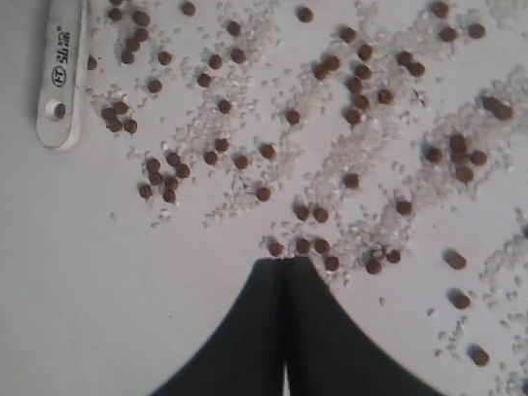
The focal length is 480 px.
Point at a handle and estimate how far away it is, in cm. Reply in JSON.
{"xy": [57, 126], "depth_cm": 28.1}
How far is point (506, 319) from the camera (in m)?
0.241
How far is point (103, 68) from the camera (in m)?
0.290
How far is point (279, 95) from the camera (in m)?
0.266
